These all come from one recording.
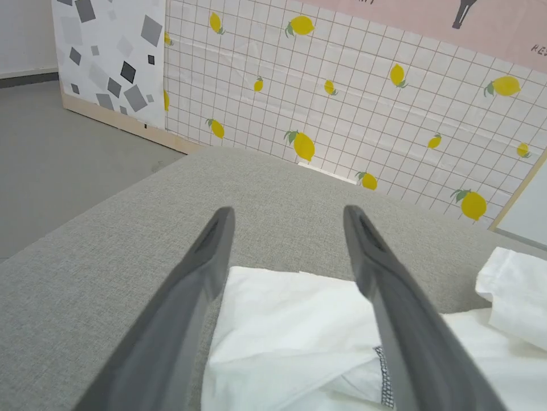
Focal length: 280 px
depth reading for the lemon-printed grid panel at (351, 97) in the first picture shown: 84 cm
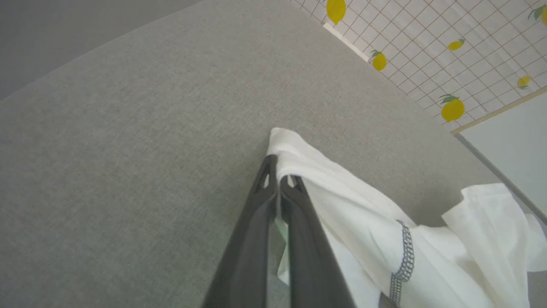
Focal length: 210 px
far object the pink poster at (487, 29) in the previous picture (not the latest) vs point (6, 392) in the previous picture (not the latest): The pink poster at (487, 29) in the previous picture (not the latest)
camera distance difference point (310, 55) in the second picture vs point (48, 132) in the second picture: 14 cm
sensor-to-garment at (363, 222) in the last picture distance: 15 cm
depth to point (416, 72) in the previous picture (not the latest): 75 cm
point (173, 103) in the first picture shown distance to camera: 105 cm
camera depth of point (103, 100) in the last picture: 17 cm
